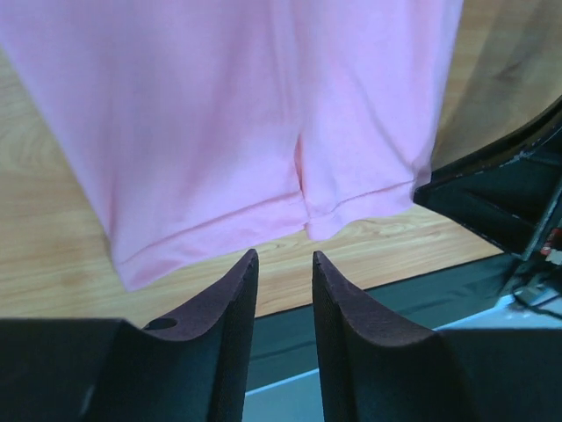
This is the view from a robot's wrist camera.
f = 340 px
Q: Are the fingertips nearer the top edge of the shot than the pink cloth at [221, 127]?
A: no
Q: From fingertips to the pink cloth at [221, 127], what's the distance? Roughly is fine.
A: 8 cm
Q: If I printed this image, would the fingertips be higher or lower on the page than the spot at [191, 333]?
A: higher
